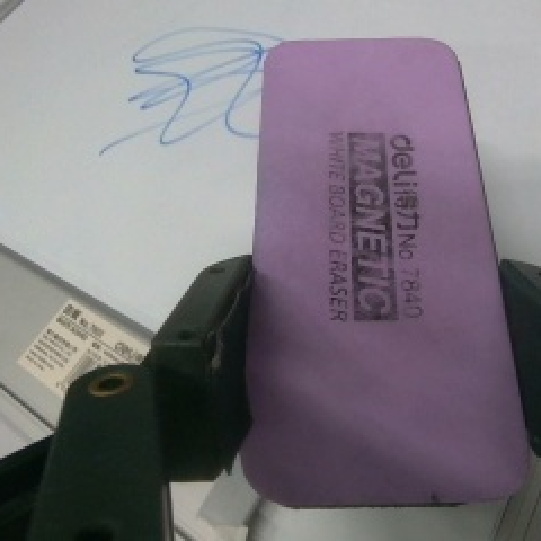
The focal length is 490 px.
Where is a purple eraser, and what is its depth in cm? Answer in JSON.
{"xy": [388, 427], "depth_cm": 8.4}
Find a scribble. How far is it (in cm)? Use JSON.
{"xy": [199, 61], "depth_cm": 26.5}
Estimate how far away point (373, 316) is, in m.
0.091
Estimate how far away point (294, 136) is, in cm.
11.1
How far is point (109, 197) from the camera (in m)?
0.233
